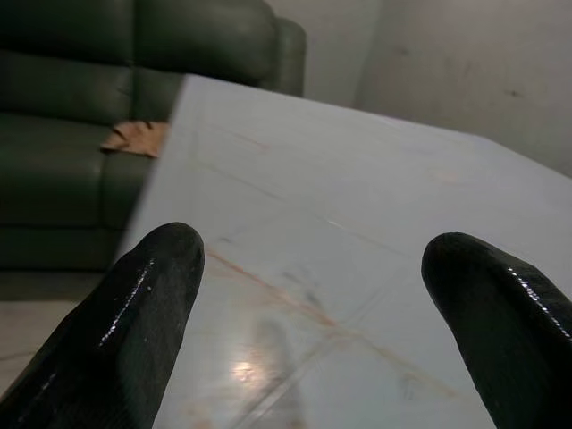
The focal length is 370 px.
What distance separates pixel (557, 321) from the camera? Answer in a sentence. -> The distance between the lens and pixel (557, 321) is 6.1 centimeters.
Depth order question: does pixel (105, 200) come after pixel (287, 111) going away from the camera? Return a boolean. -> True
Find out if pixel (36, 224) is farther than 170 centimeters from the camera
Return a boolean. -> False
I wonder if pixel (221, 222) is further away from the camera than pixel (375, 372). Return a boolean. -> True
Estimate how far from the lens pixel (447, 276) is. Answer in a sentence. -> The scene depth at pixel (447, 276) is 9.2 centimeters.
